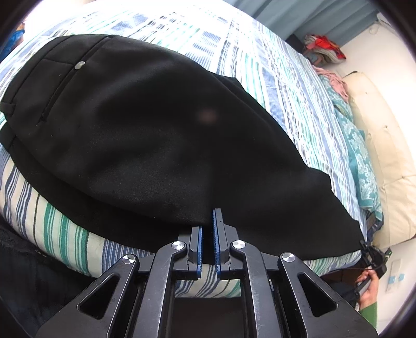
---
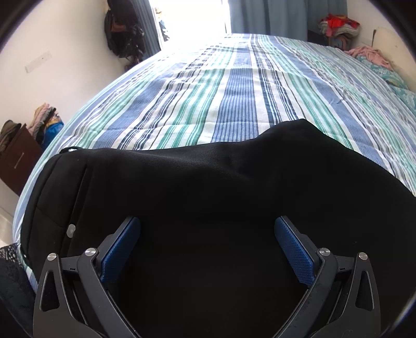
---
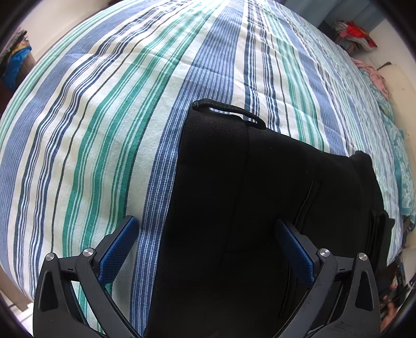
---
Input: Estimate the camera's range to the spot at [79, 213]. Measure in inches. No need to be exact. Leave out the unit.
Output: 4
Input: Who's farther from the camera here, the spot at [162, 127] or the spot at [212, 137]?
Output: spot at [162, 127]
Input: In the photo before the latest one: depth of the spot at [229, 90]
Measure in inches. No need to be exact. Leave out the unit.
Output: 10
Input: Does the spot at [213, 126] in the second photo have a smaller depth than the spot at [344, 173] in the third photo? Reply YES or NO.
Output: NO
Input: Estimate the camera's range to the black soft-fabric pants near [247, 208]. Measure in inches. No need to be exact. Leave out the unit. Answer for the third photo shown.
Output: 4
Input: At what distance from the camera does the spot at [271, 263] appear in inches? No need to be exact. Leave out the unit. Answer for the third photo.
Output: 4
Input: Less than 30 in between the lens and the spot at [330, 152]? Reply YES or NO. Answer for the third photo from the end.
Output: YES
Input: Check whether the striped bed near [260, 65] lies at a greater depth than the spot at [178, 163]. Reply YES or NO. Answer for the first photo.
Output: YES
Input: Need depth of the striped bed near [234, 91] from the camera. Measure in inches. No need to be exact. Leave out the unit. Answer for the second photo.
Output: 10
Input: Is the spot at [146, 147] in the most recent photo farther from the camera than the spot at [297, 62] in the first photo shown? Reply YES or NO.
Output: NO
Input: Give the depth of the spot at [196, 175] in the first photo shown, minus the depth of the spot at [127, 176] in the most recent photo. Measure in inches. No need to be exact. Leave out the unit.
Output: 1
